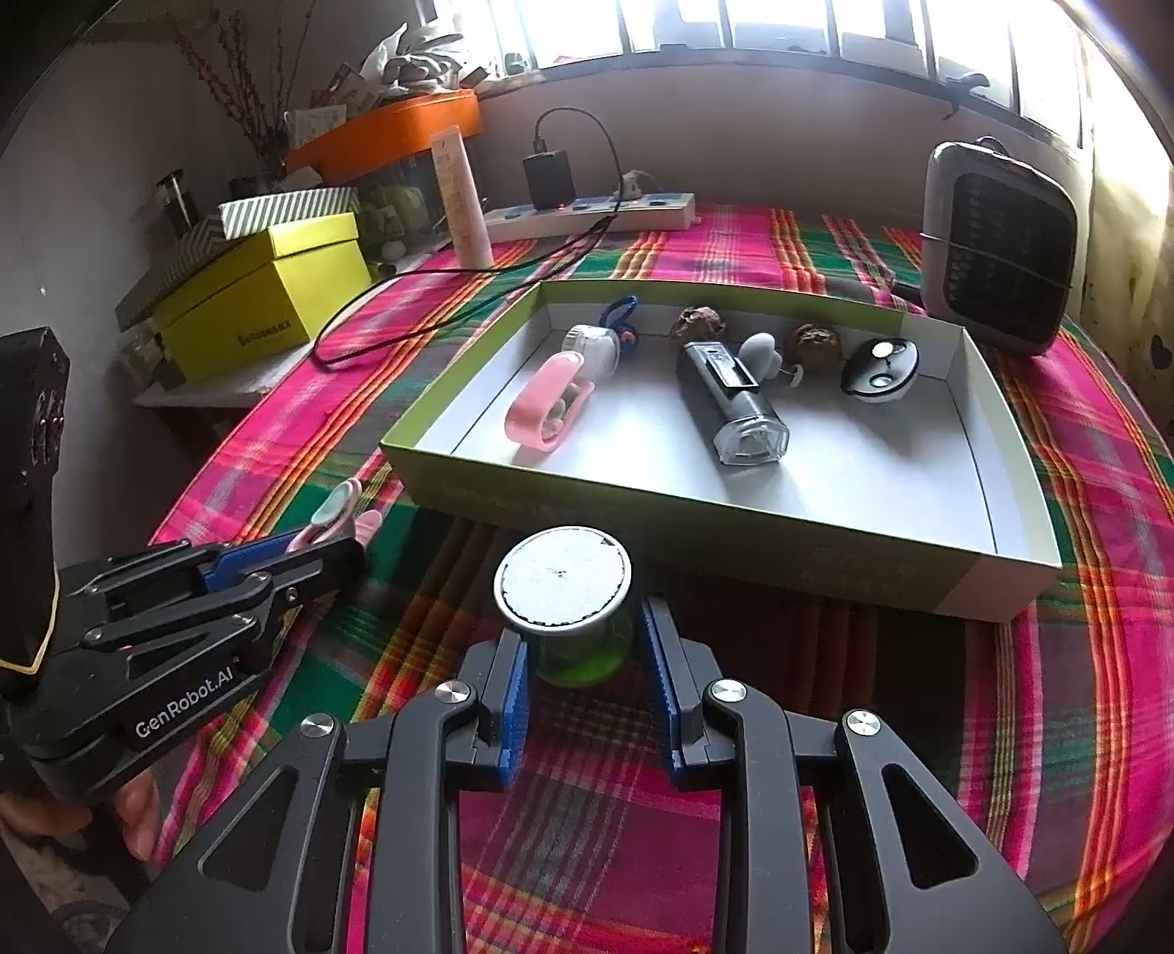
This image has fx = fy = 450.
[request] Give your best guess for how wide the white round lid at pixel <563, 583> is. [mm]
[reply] 34 mm
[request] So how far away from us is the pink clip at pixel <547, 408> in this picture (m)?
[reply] 0.177 m
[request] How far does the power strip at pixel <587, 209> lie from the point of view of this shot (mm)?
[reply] 401 mm
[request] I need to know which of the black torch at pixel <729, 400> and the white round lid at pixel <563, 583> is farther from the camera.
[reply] the black torch
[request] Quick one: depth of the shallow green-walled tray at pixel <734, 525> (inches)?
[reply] 4.7 in
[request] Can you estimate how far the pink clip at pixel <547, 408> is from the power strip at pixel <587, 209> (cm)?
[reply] 34.3 cm
